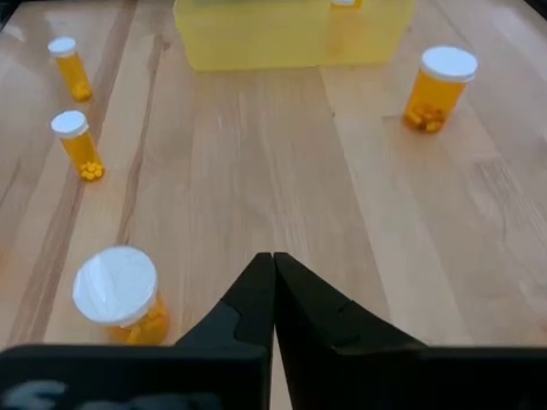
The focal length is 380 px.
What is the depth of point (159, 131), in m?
0.376
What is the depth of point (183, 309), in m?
0.260
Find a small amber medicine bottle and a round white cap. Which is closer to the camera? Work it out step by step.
Small amber medicine bottle: at (62, 47), depth ≈ 36.7 cm
Round white cap: at (448, 62), depth ≈ 31.6 cm
Depths: 31.6 < 36.7
Answer: round white cap
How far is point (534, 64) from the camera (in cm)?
41.8
